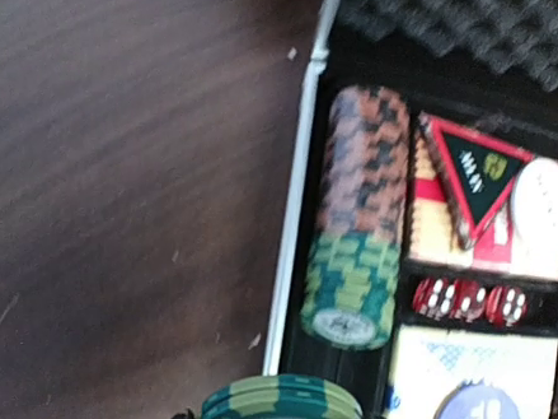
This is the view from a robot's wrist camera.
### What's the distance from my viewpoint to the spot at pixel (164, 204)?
It's roughly 209 millimeters from the lens.

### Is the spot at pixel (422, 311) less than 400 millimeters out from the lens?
Yep

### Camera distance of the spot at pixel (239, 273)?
It's about 203 millimeters away.

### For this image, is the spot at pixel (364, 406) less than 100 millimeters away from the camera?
Nope

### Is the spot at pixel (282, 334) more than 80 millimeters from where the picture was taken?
Yep

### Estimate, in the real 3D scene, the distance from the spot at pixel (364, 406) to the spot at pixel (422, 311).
Best guess: 51 millimeters.

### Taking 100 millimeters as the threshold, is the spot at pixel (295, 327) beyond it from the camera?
Yep

